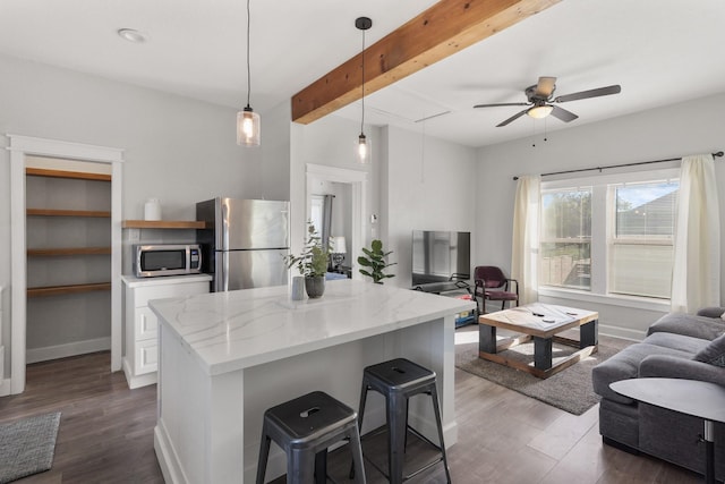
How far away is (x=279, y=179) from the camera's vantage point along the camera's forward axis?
13.3 feet

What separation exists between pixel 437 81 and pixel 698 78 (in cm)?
258

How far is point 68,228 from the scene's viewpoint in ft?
13.0

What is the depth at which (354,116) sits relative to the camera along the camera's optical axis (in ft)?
15.3

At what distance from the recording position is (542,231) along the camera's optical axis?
5.52 metres

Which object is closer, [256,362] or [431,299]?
[256,362]

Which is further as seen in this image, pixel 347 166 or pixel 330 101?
pixel 347 166

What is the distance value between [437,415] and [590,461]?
1.05m

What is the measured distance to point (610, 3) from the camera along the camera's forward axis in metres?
2.37

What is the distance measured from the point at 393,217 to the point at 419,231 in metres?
0.44

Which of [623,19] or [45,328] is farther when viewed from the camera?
[45,328]

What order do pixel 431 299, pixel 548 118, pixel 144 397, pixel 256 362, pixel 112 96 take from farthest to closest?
pixel 548 118 > pixel 112 96 > pixel 144 397 > pixel 431 299 > pixel 256 362

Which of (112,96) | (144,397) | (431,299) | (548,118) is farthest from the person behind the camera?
(548,118)

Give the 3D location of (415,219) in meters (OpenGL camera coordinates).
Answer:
(0.80, 0.35, -5.42)

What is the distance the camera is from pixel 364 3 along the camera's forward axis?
7.66ft

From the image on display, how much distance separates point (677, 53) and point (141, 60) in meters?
4.61

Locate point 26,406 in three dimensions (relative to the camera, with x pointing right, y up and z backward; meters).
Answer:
(-2.60, -1.27, -2.75)

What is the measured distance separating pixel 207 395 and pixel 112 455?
1432 millimetres

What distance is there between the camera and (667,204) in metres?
4.40

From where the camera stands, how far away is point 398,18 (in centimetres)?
249

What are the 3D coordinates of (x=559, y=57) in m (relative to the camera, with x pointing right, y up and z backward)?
(1.70, 1.59, -3.07)

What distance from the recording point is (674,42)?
112 inches

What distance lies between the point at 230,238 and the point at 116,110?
1706 millimetres
